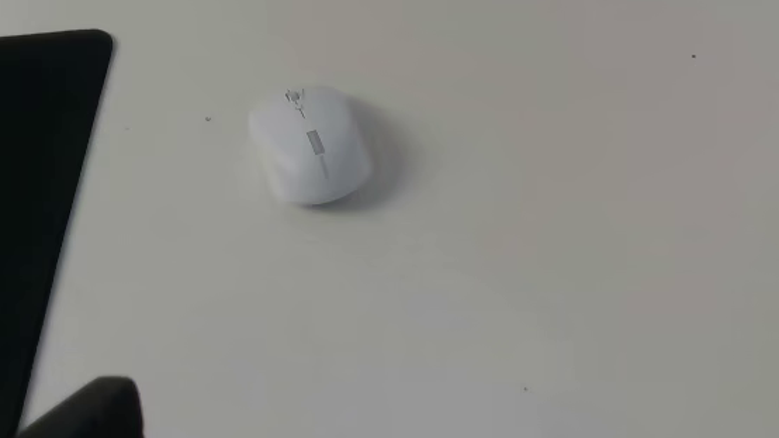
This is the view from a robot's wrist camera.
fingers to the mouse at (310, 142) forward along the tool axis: 344 mm
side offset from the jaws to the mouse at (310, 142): left 69 mm
